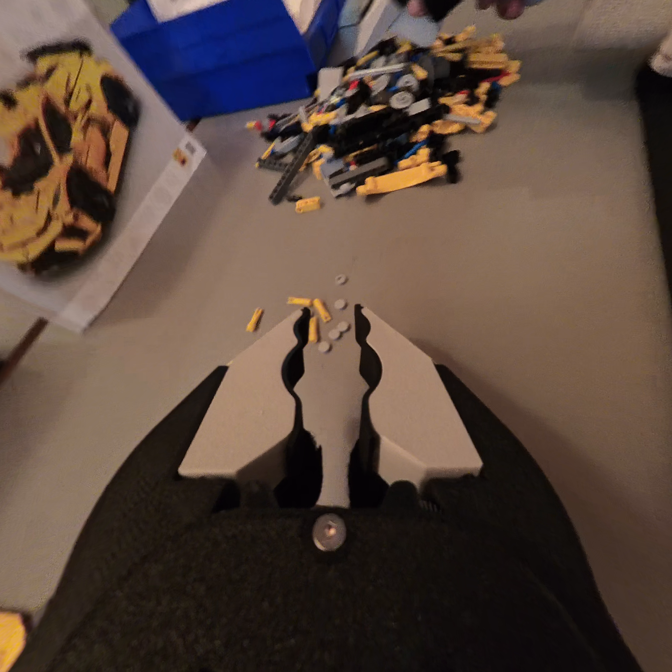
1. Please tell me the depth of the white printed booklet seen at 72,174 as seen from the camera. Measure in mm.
About 252 millimetres.
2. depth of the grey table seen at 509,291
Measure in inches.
Maybe 7.3 inches.
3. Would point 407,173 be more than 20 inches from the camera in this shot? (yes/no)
no
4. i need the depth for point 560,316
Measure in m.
0.170 metres from the camera.
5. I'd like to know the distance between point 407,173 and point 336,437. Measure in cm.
It's about 22.8 centimetres.
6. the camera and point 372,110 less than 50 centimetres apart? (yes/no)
yes
